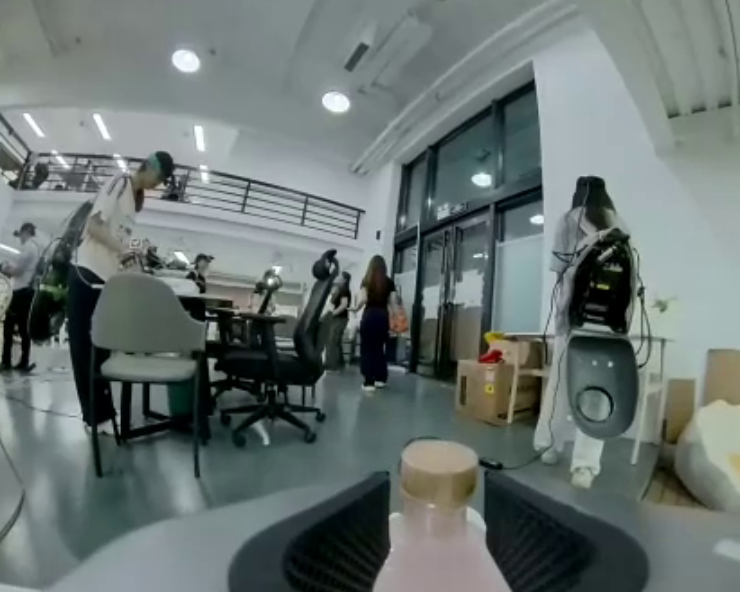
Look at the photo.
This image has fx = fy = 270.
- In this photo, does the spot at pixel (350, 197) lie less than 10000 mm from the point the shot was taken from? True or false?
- true
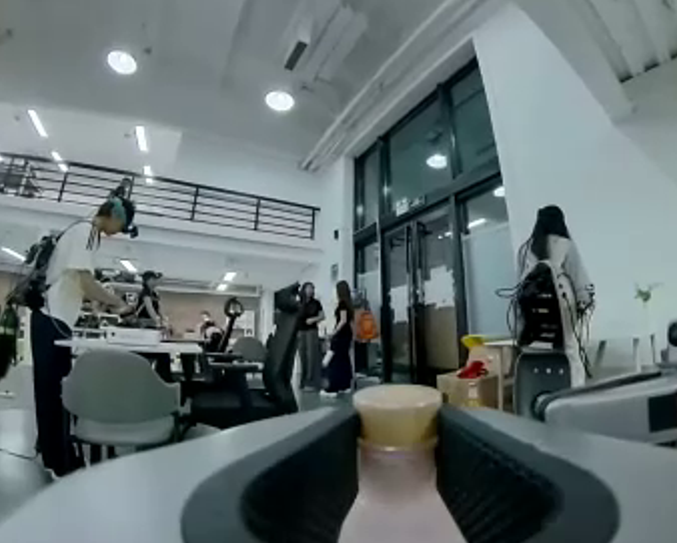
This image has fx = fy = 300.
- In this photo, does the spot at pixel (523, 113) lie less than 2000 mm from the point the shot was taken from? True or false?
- false
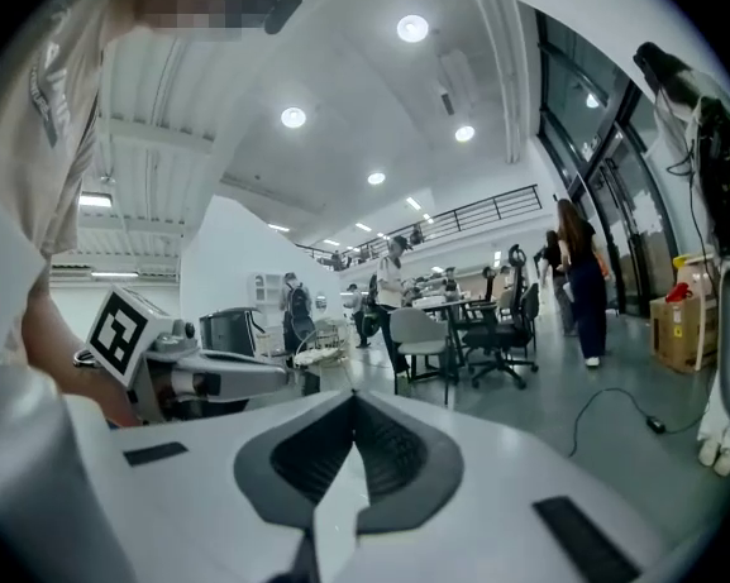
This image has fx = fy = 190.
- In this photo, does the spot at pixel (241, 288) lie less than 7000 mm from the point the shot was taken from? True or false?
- true
